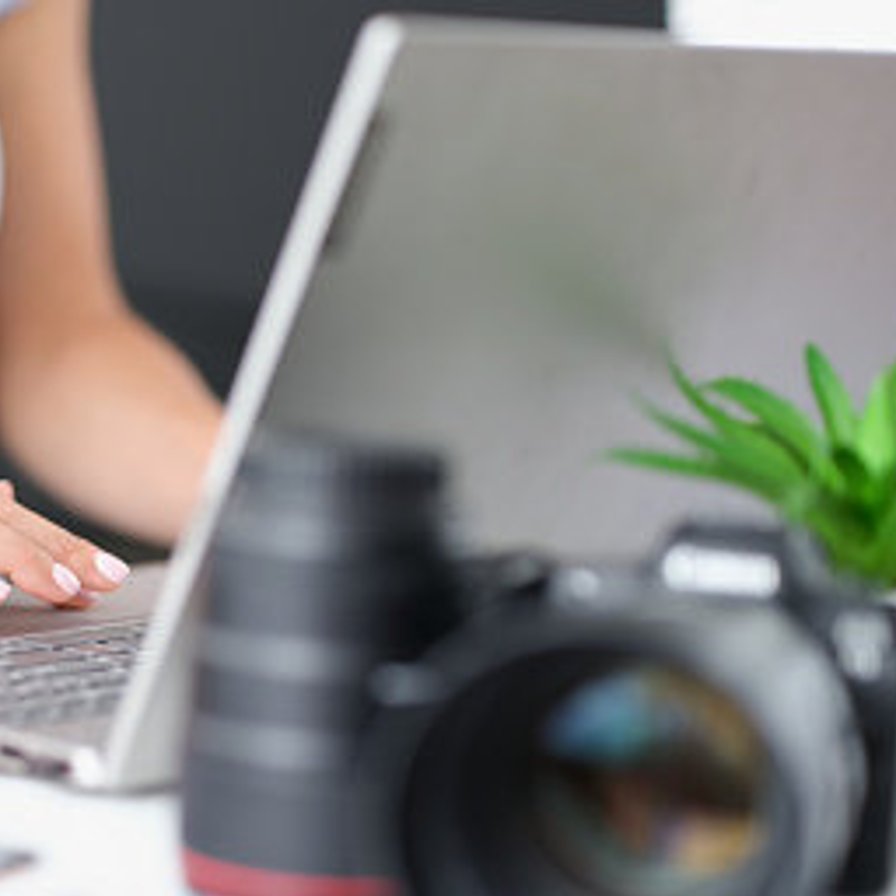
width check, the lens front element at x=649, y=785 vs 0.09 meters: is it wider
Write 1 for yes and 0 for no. 0
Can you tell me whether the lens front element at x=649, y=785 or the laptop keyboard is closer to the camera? the lens front element
